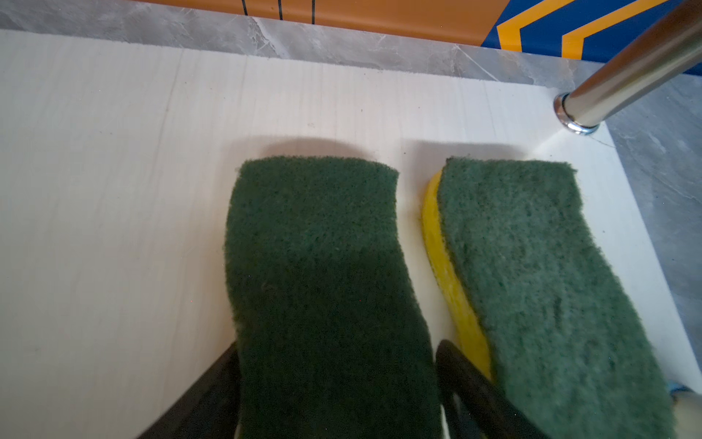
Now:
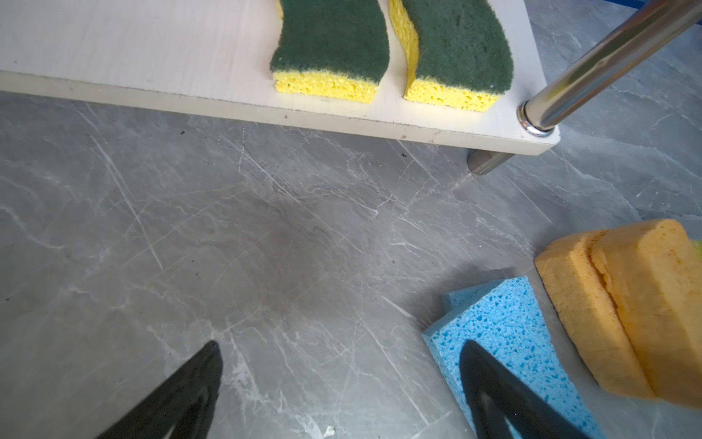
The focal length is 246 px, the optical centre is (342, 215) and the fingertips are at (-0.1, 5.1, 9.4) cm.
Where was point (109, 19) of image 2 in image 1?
out of view
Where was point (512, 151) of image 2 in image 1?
out of view
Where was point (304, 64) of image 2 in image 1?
out of view
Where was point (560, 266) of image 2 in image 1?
out of view
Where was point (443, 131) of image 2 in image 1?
out of view
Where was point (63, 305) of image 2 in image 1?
out of view
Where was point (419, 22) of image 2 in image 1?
[488, 321]
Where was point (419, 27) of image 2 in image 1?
[490, 334]
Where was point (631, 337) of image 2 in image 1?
out of view
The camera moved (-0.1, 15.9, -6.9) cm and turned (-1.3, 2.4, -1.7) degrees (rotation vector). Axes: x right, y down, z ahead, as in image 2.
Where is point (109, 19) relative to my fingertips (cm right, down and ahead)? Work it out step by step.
Match in image 1: out of view, so can't triangulate
Depth by eye ≈ 15.0 cm
Right of the camera ≈ -14.3 cm
Down from the camera ≈ -11.2 cm
From the fingertips = (right, down, depth) − fingertips = (-14.3, -11.2, 15.0) − (-0.1, 5.1, 9.4) = (-14.2, -16.3, 5.6) cm
Between the fingers? no
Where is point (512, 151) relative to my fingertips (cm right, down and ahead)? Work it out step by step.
Match in image 1: out of view, so can't triangulate
Depth by eye ≈ 19.2 cm
Right of the camera ≈ 13.3 cm
Down from the camera ≈ -4.6 cm
From the fingertips = (right, down, depth) − fingertips = (13.3, -4.6, 19.2) − (-0.1, 5.1, 9.4) = (13.4, -9.7, 9.8) cm
Between the fingers? no
